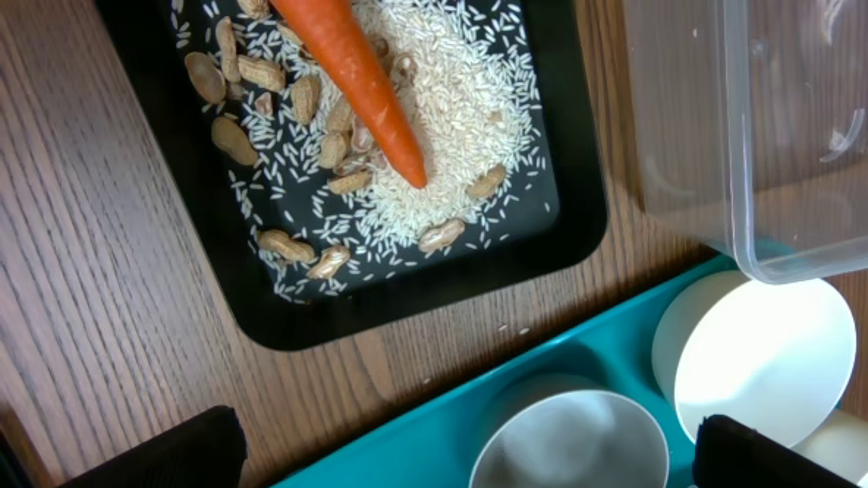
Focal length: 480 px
Query: To get my fingers lined up with the teal tray located at (392,481), which way and how far do I move sideways? Reply in plain English.
Result: About 4.9 cm left, I think.
Query: Could you tell me how far to the left or right the carrot is from the fingers? Reply in plain English.
Result: 6.3 cm left, more or less.
Query: Is the black tray located at (288,327) within 5 cm of the gripper's line of approach? True or false?
Result: False.
Query: In the approach direction, what's the distance between the fingertips and the black tray located at (288,327)? Reply in plain English.
Result: Roughly 13.3 cm ahead of the tips.
Query: How far above or below the gripper's pointing line is the teal tray located at (392,481) in the wrist camera image? Reply in plain English.
Result: It's 18.3 cm down.
Query: please estimate depth for the teal tray located at (392,481)
Reply in plain English.
Result: Roughly 30.0 cm.
